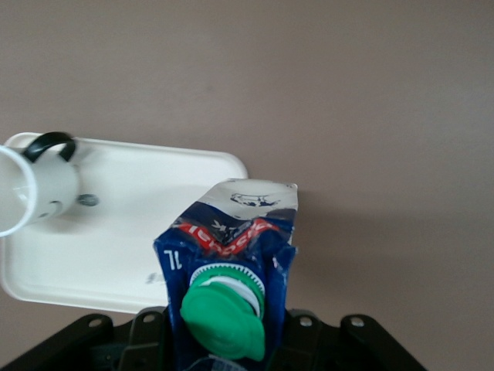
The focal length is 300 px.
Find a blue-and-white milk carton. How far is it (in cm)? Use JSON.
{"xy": [228, 255], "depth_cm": 10.3}
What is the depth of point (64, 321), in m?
0.403
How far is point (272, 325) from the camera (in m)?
0.109
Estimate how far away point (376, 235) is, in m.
0.383
